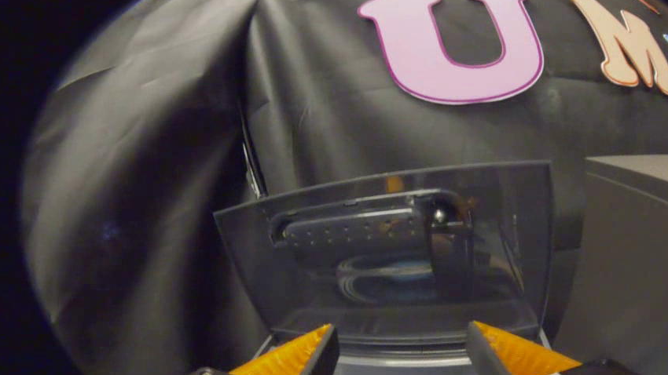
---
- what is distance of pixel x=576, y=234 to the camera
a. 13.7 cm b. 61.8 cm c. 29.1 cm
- c.
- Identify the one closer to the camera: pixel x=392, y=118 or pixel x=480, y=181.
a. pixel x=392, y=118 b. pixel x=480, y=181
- b.
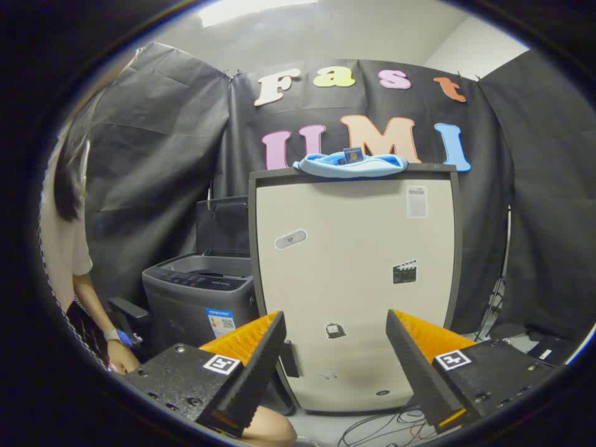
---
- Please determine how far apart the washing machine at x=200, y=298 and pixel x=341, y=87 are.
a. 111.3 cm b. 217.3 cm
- a.
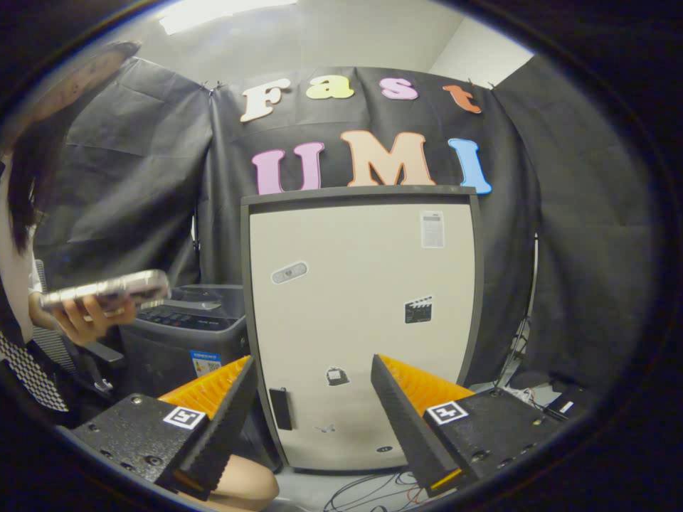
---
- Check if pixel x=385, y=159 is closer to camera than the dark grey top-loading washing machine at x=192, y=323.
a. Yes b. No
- b.
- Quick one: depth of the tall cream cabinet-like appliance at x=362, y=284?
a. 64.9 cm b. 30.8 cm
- b.
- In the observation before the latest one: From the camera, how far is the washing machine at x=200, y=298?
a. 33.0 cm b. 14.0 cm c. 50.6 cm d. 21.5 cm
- a.
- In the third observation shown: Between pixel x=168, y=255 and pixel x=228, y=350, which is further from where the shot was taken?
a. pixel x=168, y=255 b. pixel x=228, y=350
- a.
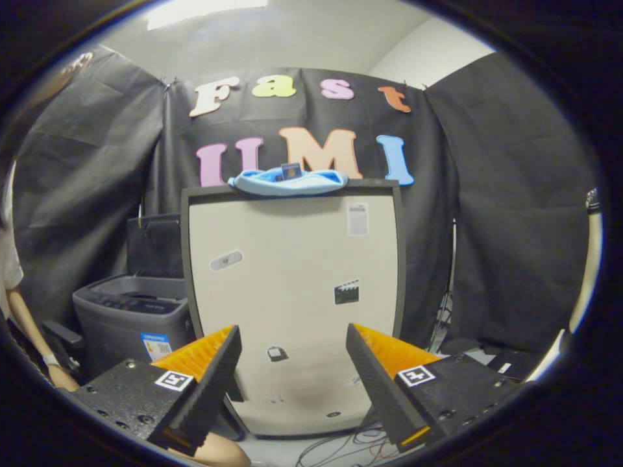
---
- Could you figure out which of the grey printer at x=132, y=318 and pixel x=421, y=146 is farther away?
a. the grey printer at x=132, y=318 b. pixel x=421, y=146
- b.
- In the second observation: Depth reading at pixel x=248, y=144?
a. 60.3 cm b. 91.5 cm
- b.
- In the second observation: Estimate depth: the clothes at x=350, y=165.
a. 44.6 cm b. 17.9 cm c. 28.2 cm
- c.
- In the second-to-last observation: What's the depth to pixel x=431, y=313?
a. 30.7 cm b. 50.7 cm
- a.
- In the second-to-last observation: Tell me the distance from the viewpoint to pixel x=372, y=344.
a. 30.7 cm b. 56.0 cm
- a.
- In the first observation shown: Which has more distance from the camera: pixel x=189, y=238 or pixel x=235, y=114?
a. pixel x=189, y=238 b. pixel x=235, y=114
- b.
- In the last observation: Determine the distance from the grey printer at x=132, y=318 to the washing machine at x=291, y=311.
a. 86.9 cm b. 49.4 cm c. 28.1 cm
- c.
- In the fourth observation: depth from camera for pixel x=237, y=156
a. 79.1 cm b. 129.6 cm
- a.
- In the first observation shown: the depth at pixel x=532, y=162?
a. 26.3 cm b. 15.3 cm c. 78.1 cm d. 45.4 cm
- b.
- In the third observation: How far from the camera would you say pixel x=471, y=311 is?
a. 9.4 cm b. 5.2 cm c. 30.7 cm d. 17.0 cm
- c.
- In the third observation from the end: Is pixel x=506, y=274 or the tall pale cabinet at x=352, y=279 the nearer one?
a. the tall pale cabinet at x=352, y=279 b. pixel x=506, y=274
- a.
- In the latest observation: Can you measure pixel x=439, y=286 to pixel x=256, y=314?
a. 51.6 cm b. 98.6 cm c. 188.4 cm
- b.
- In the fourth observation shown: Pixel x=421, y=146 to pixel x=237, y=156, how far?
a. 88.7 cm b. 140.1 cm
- a.
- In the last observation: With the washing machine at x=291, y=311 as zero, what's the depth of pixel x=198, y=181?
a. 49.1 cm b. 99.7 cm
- a.
